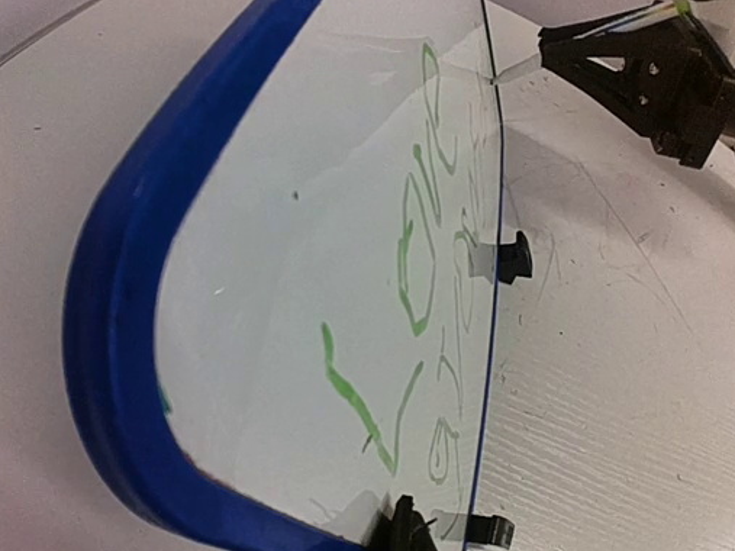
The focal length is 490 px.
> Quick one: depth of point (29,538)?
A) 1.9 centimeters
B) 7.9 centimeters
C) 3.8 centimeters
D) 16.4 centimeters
D) 16.4 centimeters
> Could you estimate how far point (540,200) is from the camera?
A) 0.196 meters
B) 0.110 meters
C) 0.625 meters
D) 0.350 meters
D) 0.350 meters
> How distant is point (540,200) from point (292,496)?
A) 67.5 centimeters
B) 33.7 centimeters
B) 33.7 centimeters
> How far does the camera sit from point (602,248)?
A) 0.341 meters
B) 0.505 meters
A) 0.341 meters
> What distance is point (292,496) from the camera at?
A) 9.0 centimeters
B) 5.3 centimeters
B) 5.3 centimeters
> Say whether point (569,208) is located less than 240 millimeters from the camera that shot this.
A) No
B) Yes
A) No
